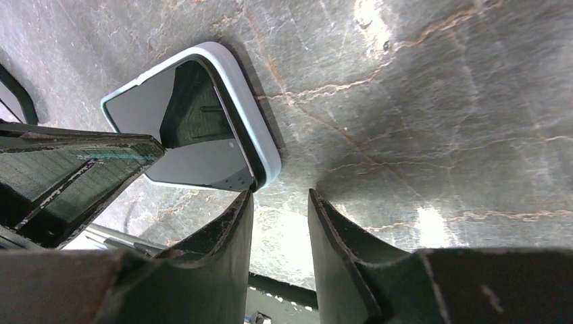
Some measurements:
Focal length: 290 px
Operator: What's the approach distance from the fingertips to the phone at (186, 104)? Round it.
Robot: 4cm
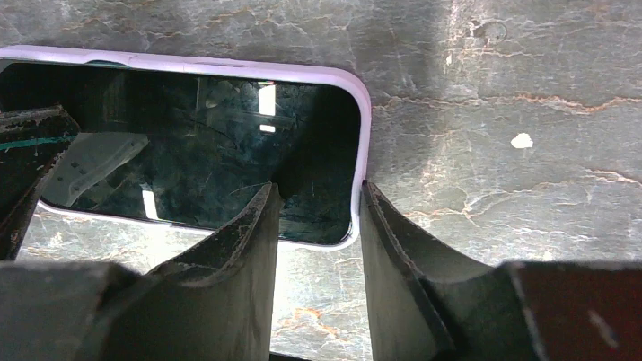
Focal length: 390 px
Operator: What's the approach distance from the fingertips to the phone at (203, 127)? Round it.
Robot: 2cm
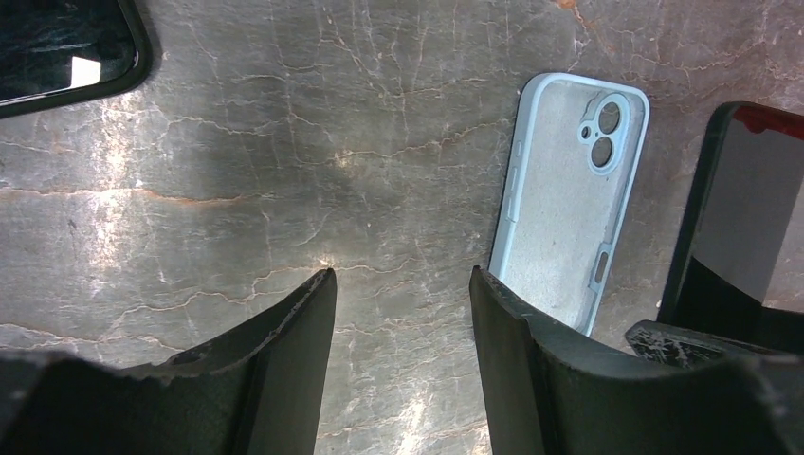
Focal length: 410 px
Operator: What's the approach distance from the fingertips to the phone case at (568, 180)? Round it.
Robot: 7cm
